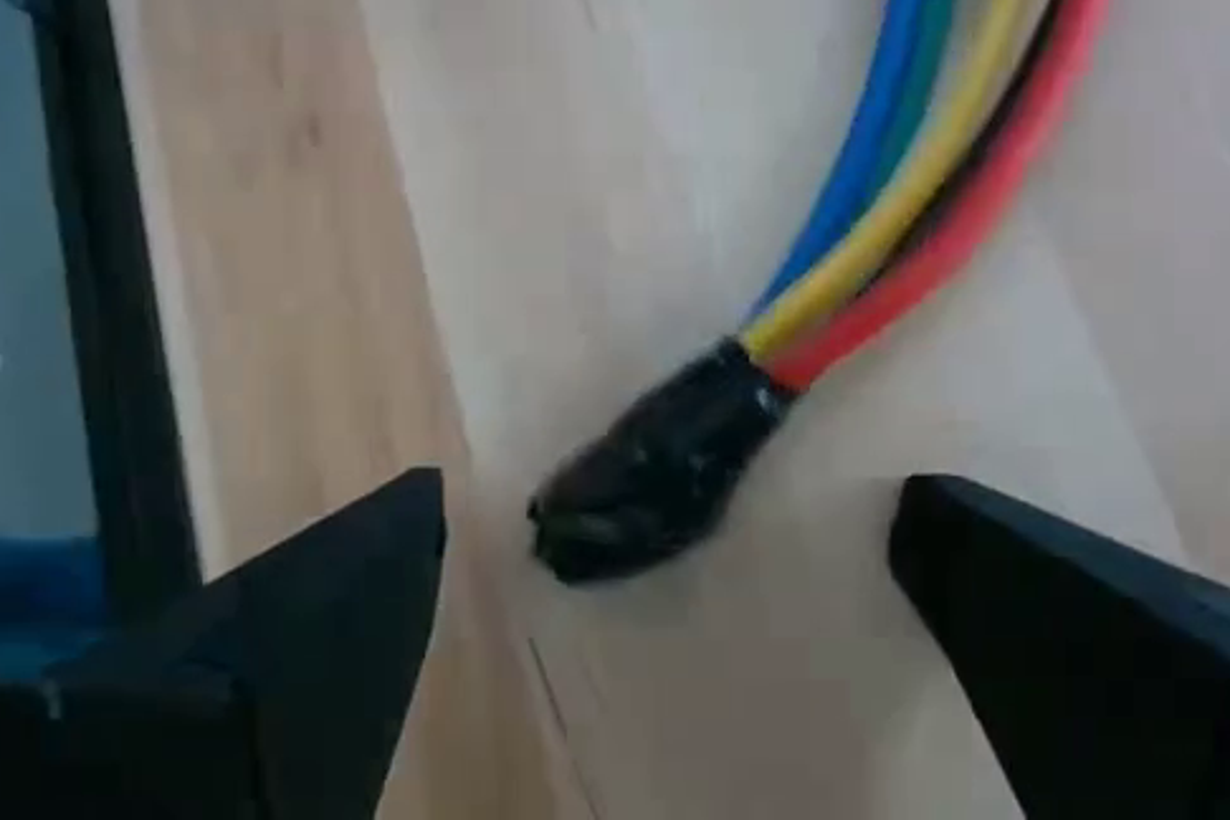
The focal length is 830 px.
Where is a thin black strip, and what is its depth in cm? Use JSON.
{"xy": [148, 545], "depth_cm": 13.1}
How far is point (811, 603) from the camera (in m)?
0.102
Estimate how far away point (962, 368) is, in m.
0.100
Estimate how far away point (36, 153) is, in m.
0.148
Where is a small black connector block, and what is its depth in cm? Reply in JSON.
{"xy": [626, 504], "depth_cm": 10.3}
